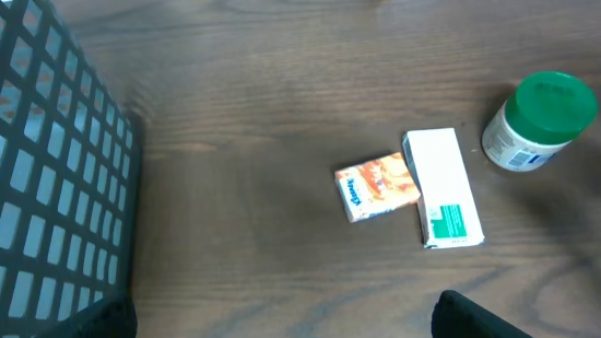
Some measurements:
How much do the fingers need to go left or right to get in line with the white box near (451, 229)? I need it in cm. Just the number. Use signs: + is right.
16.2
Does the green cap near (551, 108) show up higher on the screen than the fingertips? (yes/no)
Yes
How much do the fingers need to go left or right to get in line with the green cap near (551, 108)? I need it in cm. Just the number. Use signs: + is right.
23.8
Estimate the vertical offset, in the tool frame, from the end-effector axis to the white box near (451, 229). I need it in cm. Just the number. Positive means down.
11.7
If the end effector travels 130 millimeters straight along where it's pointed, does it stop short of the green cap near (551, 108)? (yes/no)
Yes
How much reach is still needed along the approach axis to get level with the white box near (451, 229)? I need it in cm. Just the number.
21.7
